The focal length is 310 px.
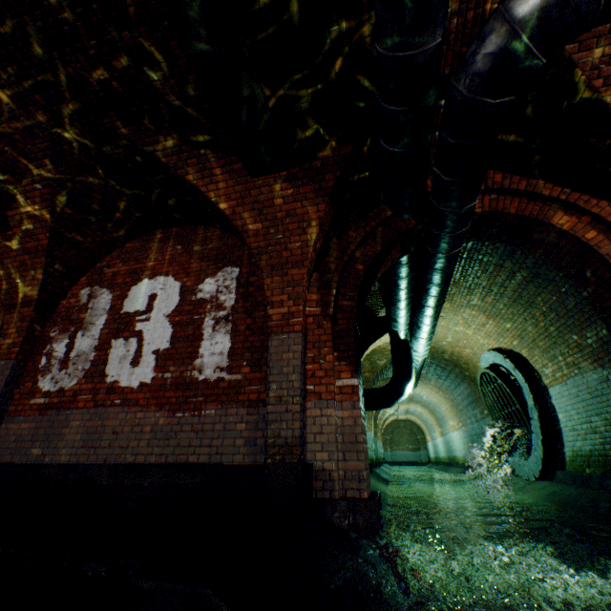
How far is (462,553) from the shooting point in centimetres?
346

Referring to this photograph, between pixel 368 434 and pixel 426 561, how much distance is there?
1558cm

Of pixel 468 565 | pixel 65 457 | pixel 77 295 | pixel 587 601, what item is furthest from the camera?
pixel 77 295

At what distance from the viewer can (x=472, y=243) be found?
6.09 meters

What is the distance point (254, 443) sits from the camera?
12.4ft

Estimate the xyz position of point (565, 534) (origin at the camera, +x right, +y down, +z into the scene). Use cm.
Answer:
(346, 304, 406)

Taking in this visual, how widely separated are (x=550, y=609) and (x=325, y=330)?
3.03 meters

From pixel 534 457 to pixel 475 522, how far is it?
11.5 ft

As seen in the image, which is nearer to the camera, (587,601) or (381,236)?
(587,601)

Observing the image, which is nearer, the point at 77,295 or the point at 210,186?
the point at 210,186

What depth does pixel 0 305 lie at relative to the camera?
247 inches

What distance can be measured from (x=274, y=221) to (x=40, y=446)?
481 cm

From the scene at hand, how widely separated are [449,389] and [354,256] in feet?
44.1

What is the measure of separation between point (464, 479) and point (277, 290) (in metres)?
12.7

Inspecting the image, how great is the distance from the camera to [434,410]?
21.3 meters

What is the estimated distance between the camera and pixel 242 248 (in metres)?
5.23

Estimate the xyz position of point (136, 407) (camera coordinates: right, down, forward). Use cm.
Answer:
(-243, 147, 441)

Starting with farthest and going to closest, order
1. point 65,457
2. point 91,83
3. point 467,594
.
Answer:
point 65,457 → point 91,83 → point 467,594

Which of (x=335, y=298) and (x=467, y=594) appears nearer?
(x=467, y=594)

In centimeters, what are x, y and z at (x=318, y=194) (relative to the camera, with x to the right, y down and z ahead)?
(18, -154, 423)

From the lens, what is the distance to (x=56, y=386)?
195 inches

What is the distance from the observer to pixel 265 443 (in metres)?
3.56

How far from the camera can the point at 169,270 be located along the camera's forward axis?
545 cm
